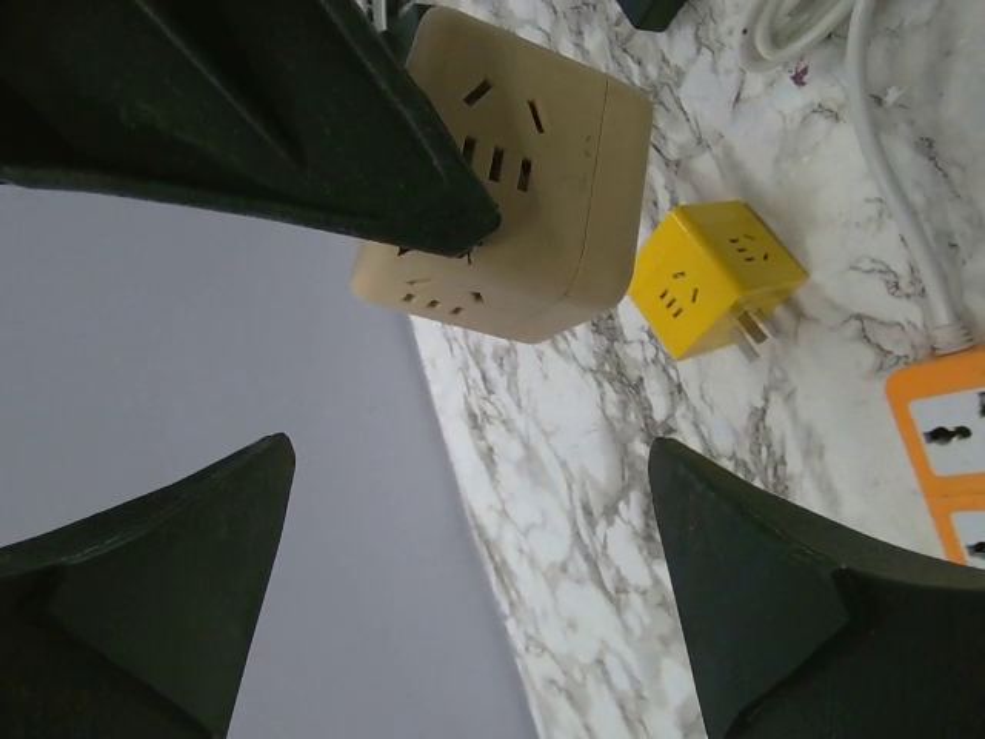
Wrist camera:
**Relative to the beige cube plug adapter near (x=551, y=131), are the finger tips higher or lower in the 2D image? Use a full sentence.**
The finger tips are lower in the 2D image.

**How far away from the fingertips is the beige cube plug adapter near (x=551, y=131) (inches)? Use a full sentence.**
The gap from the gripper tips to the beige cube plug adapter near (x=551, y=131) is around 3 inches.

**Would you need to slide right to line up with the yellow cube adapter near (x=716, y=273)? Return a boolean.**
True

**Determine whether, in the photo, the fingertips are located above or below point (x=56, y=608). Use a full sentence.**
The fingertips appear above point (x=56, y=608) in the photo.

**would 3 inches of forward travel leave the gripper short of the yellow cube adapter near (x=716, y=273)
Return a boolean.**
True

